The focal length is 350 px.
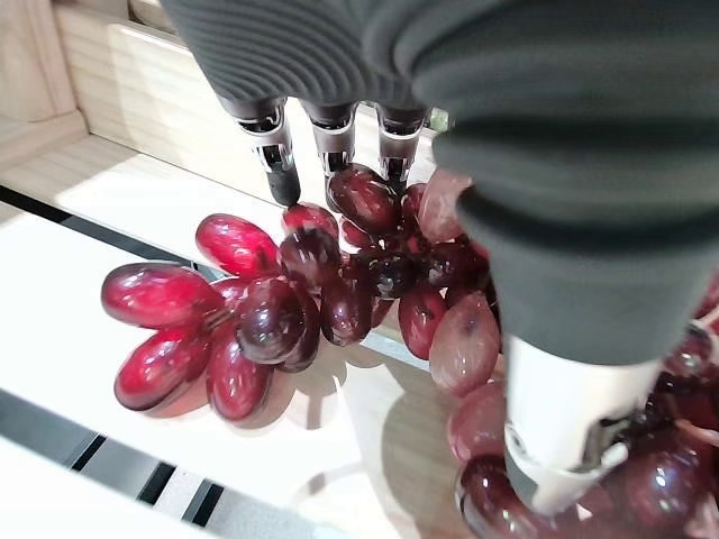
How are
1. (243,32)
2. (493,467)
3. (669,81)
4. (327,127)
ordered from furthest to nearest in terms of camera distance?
1. (327,127)
2. (493,467)
3. (243,32)
4. (669,81)

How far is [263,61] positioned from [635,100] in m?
0.06

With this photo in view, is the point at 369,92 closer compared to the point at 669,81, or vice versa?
the point at 669,81

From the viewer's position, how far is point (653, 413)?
10.1 cm

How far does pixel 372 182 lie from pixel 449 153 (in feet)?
0.32

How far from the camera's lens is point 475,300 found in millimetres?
119

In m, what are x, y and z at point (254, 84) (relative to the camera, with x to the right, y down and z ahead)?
(-0.025, -0.046, 0.079)

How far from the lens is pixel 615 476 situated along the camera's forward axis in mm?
90

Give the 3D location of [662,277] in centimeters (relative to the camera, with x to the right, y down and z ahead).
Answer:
(4.1, -0.2, 4.9)

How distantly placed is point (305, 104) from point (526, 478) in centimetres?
12.6

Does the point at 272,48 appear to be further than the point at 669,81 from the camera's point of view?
Yes

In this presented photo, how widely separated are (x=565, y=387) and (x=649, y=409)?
6.2 centimetres

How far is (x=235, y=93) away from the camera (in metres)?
0.09

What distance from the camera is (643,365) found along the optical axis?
0.06 m

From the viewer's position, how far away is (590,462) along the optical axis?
7.2 cm

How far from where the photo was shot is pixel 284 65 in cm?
7.0

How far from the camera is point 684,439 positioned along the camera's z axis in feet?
0.28

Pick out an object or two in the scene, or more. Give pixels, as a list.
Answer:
- red grapes (338,282)
